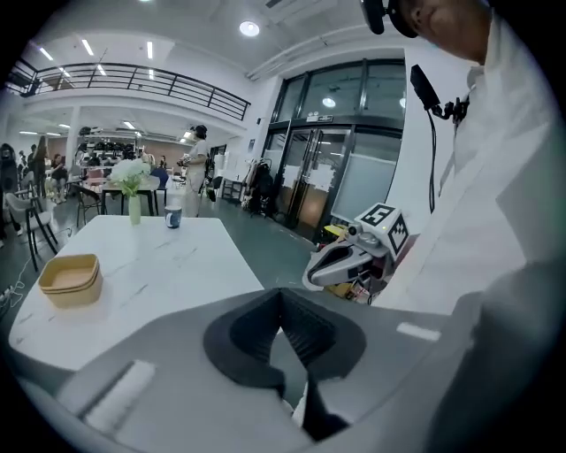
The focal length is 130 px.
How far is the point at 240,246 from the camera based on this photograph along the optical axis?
1972 mm

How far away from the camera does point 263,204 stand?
3566 mm

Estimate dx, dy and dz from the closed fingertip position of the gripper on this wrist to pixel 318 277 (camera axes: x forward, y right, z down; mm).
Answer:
(89, 53, 32)

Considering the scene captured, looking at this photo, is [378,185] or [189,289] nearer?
[189,289]

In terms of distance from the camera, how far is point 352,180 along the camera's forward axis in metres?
2.272

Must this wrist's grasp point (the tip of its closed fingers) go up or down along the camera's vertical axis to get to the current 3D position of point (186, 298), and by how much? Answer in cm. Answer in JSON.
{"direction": "down", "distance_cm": 12.9}

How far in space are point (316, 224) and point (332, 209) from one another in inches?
19.19

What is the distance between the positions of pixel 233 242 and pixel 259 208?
3.082 m

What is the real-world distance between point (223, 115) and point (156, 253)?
176.96 inches

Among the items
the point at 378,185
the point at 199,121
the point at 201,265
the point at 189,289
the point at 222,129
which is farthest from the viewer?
the point at 222,129

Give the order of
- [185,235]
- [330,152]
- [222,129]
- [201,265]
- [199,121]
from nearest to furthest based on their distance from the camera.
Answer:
1. [201,265]
2. [185,235]
3. [330,152]
4. [199,121]
5. [222,129]

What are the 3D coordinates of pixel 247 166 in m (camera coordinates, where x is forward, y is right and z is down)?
(3.687, -0.972, -1.676)

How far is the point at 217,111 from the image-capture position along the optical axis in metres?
2.959

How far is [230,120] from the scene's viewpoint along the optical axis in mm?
3323

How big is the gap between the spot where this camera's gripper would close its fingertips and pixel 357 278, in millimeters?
186

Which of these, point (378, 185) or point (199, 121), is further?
point (199, 121)

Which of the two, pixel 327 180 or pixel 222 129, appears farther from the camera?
pixel 222 129

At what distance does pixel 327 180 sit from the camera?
8.497 feet

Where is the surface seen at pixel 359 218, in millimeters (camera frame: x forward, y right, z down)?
(252, 163, -10)

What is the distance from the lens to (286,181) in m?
3.259

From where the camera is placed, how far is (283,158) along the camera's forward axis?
10.559ft

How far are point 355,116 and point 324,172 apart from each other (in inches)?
52.87

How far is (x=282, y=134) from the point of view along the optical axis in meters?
3.269

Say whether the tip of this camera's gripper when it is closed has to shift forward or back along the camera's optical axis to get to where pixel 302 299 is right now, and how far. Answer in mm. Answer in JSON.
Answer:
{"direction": "back", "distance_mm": 23}

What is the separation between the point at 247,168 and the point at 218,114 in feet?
6.139

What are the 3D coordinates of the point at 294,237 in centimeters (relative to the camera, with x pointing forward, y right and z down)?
(280.2, 30.9, 29.3)

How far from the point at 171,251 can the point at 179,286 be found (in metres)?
0.171
